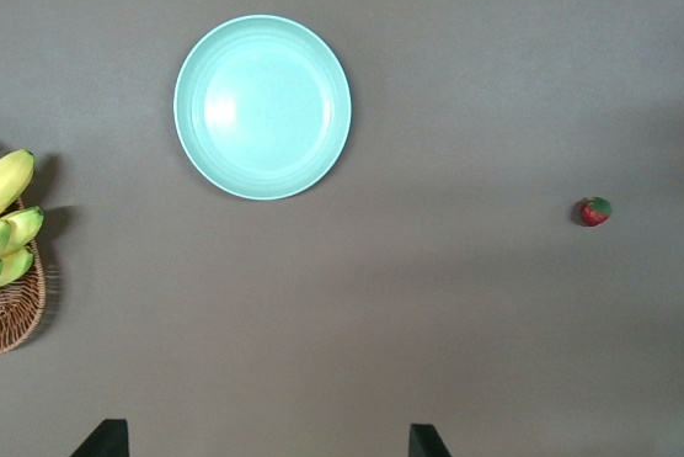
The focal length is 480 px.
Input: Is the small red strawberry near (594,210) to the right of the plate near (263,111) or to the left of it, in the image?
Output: Right.
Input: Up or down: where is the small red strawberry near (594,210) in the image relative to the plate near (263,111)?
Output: Down.
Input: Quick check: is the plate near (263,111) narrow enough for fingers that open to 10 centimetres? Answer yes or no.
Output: No.
